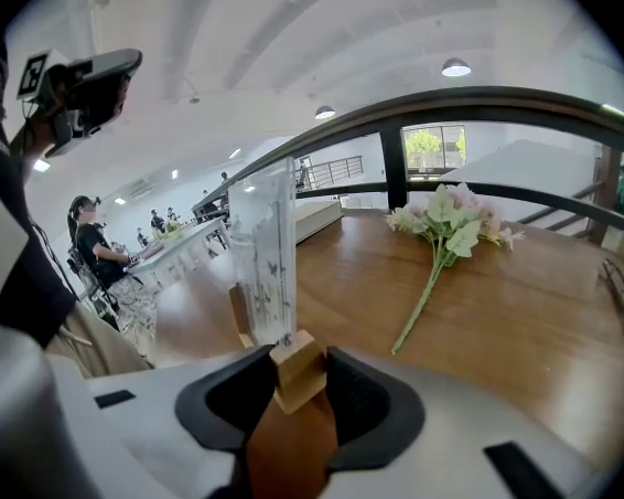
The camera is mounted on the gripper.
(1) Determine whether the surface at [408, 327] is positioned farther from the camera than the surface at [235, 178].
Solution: no
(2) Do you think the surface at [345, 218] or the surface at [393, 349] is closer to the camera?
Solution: the surface at [393, 349]
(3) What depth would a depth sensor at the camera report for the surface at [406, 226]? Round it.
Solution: 28 cm
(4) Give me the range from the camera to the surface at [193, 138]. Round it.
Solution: 311 cm
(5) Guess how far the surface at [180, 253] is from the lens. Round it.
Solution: 97 cm
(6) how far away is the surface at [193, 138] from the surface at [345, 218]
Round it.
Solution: 470 cm
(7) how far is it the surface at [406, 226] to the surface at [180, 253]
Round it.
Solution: 128 cm
